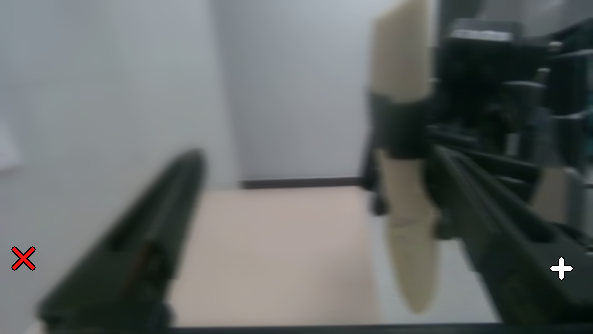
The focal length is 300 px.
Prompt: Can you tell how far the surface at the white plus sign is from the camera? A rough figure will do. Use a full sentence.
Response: The depth of the surface at the white plus sign is 0.07 m.

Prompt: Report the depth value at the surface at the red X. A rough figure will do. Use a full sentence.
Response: Measured from the camera, the surface at the red X is 0.54 m away.

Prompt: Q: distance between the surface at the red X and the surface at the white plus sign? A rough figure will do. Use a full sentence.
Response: The surface at the white plus sign lies at a distance from the surface at the red X of about 0.75 m.

